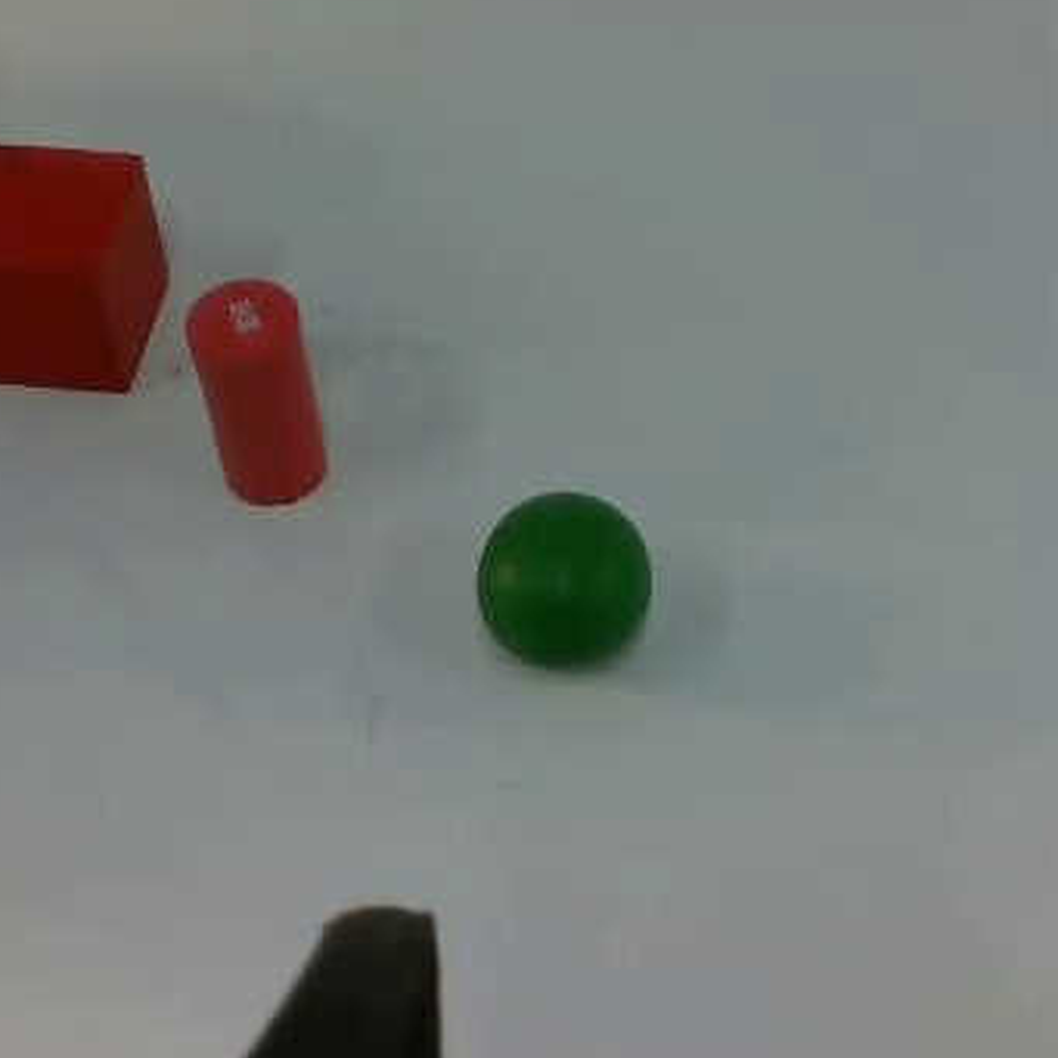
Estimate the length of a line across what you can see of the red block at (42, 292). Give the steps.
True size ≈ 6.5 cm
Opposite edges: (35, 386), (54, 151)
Size in the image = √((54 - 35)² + (386 - 151)²) = 236 px
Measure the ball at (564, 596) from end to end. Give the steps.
True size ≈ 4.2 cm
Opposite edges: (564, 491), (564, 665)
Size in the image = 665 - 491 = 174 px
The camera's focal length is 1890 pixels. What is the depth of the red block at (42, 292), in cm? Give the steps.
Depth = focal length · true size / size in the image = 1890 · 6.5 / 236 = 52.1 cm
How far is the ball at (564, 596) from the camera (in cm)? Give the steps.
Depth = focal length · true size / size in the image = 1890 · 4.2 / 174 = 45.6 cm
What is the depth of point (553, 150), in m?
0.595
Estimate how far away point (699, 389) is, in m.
0.525
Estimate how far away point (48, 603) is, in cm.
48.5
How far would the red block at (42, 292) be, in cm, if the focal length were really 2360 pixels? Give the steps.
Depth = focal length · true size / size in the image = 2360 · 6.5 / 236 = 65.0 cm
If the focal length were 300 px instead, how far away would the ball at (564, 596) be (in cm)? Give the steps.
Depth = focal length · true size / size in the image = 300 · 4.2 / 174 = 7.2 cm
